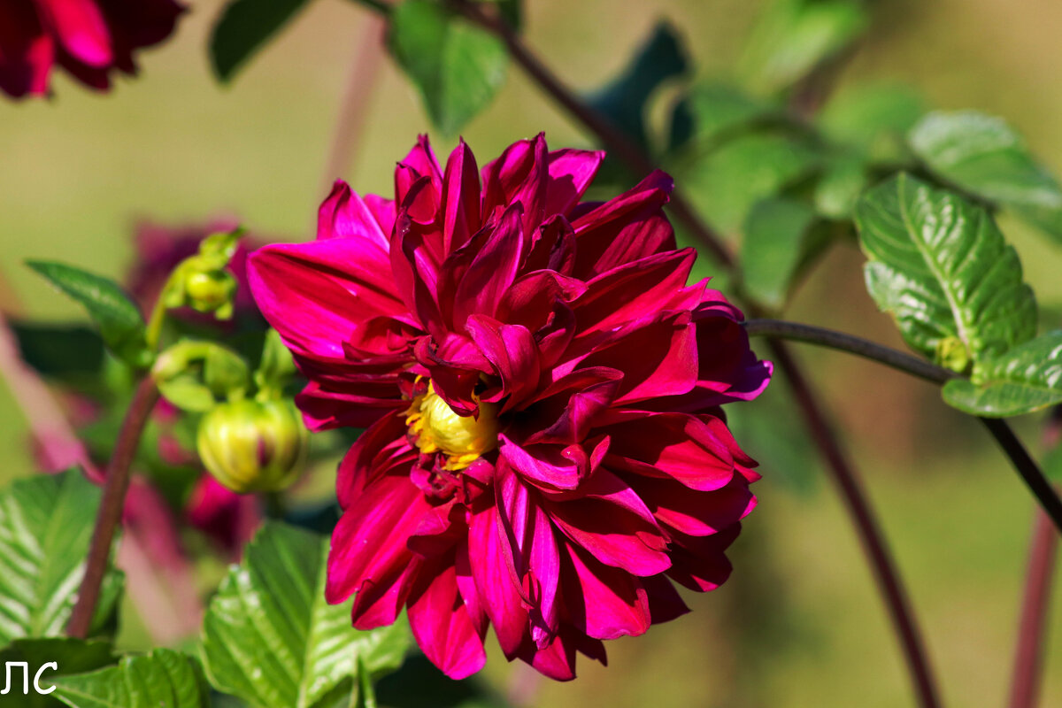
How far away from the viewer does the dahlia petal at (529, 552) sit? Measure in cm.
The dahlia petal at (529, 552) sits about 25.8 cm away.
Tell me how far it is between the green flower bud at (253, 443) and the thin plant stem at (111, 505). Measure in cm.
About 3.0 cm, straight-line.
Estimate the distance from the camera to the thin plant stem at (111, 505). Measure in cm.
Maybe 29.0 cm.
camera to the green flower bud at (253, 443) distance pls
Measure in cm.
30.2 cm.
Tell me the distance from the camera to the small green leaflet at (944, 273). Measure in cm.
29.2 cm from the camera.
For this image, is the camera closer to the point at (8, 561) or not, when compared with the point at (380, 554)? True or false?
False
